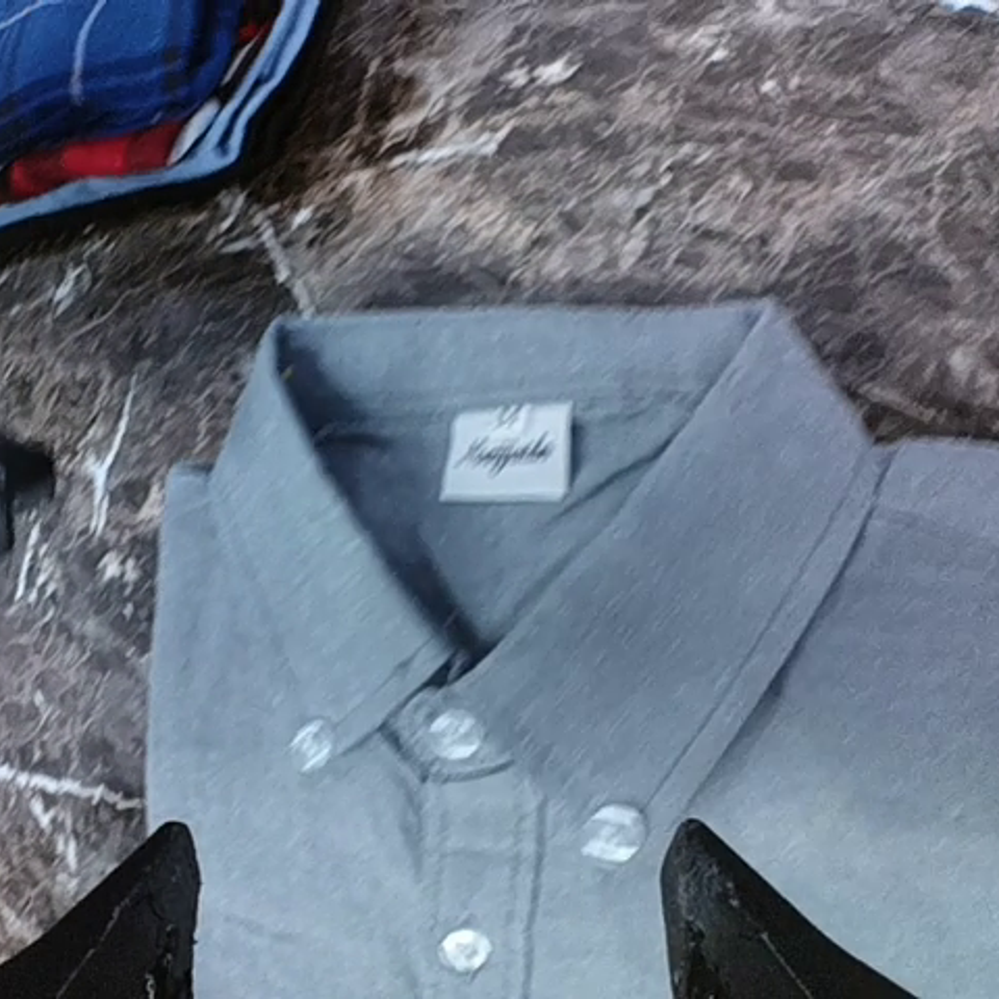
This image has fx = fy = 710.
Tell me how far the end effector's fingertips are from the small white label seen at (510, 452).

~10.3 centimetres

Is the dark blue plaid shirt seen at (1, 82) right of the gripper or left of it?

Left

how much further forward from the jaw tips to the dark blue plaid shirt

~20.4 centimetres

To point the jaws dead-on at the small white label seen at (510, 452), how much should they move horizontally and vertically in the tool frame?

Right by 1.9 centimetres / up by 2.4 centimetres

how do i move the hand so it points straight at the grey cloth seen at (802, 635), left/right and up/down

Right by 7.6 centimetres / up by 0.6 centimetres

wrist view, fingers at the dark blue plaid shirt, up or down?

Up

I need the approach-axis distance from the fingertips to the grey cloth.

~4.4 centimetres

